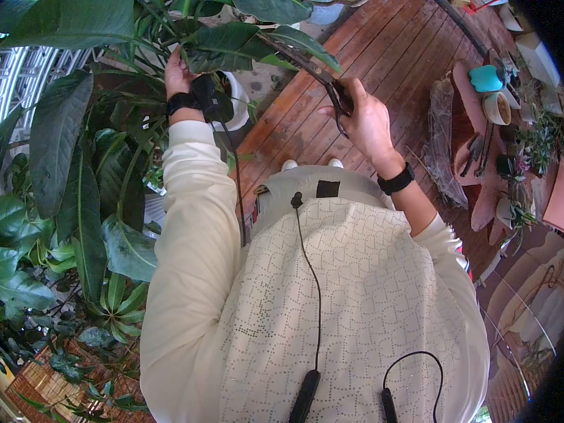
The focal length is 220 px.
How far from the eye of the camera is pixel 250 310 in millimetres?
174

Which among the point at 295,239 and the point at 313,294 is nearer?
the point at 313,294

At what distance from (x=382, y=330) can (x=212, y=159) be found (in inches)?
11.95

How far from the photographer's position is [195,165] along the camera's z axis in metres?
0.277

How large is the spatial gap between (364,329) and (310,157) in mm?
1182

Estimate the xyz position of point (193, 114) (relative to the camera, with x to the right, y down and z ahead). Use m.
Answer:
(-0.142, -0.163, 0.312)

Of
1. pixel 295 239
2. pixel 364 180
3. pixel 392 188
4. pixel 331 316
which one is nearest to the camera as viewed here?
pixel 331 316

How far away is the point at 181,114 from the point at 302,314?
338mm

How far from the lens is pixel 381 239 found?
10.89 inches

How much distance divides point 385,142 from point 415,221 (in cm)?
12.7

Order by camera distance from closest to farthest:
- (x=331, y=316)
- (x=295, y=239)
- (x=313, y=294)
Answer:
(x=331, y=316) → (x=313, y=294) → (x=295, y=239)

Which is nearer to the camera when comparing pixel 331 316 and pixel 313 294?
pixel 331 316

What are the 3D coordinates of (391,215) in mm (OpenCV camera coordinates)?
(159, 5, 284)

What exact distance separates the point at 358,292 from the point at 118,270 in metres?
0.419

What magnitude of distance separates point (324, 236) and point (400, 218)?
0.134 m

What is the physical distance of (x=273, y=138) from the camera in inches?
49.47

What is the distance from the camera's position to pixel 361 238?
269mm

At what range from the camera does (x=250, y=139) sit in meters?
1.271

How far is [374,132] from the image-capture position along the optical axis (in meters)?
0.271

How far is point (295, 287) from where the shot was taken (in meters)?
0.197

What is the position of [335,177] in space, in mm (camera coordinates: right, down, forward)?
(95, -60, 369)

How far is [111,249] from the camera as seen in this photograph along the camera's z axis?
0.293m

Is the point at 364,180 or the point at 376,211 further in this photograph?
the point at 364,180
